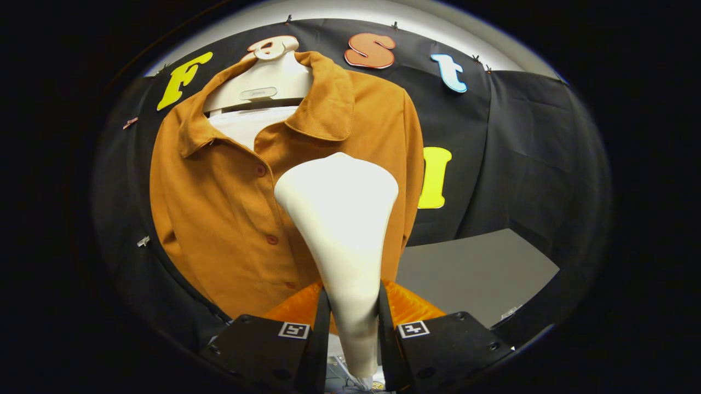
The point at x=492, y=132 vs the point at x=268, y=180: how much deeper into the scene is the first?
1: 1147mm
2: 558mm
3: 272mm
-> 2: 558mm
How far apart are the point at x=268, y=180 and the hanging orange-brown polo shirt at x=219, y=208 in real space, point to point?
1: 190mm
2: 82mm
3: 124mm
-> 2: 82mm
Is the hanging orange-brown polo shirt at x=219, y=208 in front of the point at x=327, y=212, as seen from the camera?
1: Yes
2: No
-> 2: No
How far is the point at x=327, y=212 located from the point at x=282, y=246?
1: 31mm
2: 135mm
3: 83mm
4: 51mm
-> 2: 135mm
